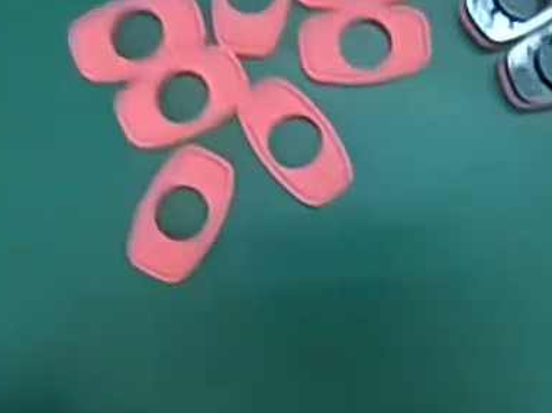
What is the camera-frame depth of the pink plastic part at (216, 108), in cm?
21.2
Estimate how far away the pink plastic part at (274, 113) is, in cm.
21.2
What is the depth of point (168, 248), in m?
0.207
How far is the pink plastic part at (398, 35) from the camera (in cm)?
21.5
